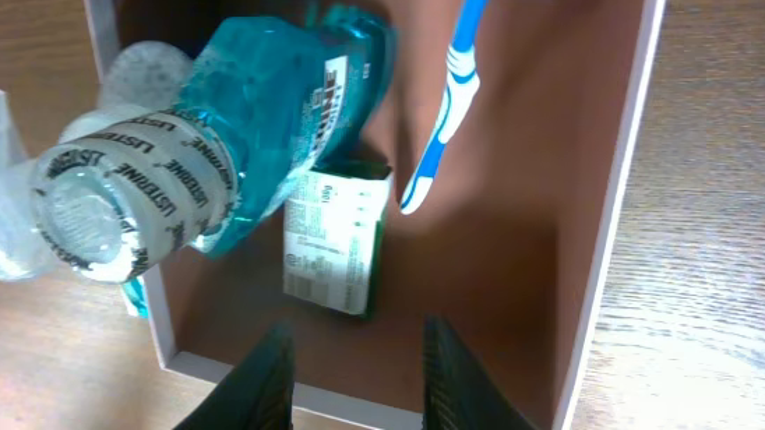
Centering the claw on the teal mouthwash bottle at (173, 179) means moving it 36 millimetres left and 31 millimetres up.
Measured along the approach axis, the fingertips are short of the teal mouthwash bottle by 14 millimetres.
